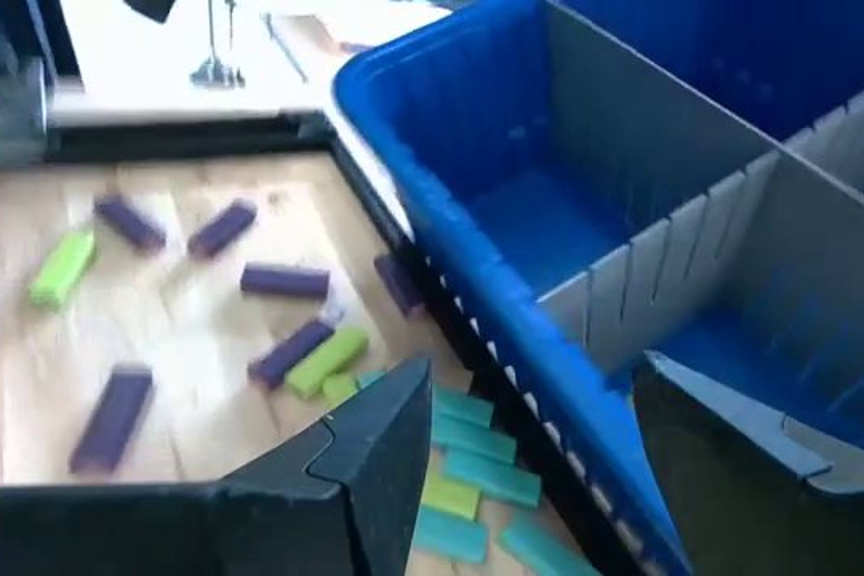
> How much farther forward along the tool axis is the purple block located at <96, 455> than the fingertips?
17.1 centimetres along the approach axis.
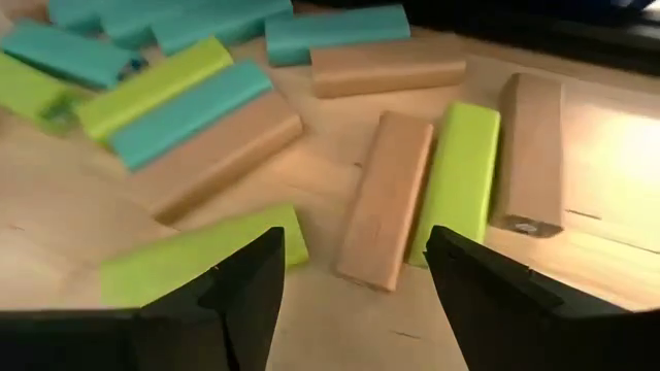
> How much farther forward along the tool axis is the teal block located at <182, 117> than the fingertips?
5.5 centimetres along the approach axis.
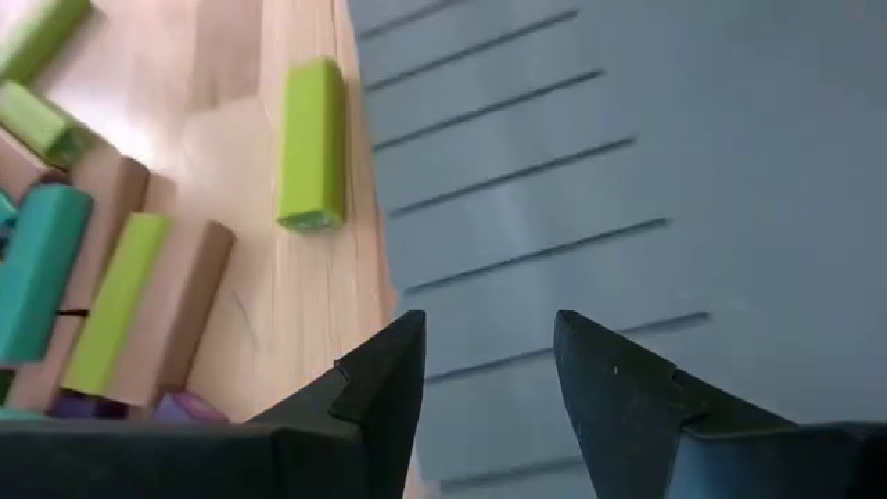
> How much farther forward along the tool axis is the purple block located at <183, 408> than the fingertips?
4.0 centimetres along the approach axis.
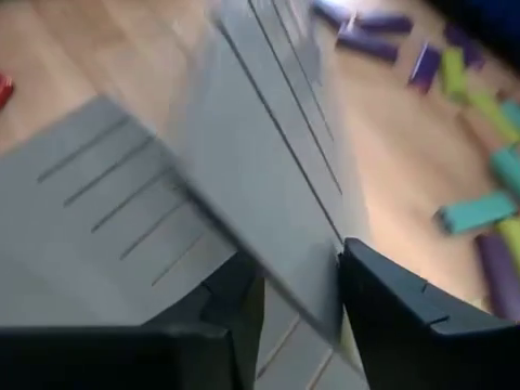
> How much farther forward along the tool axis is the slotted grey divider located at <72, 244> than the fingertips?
13.3 centimetres along the approach axis.
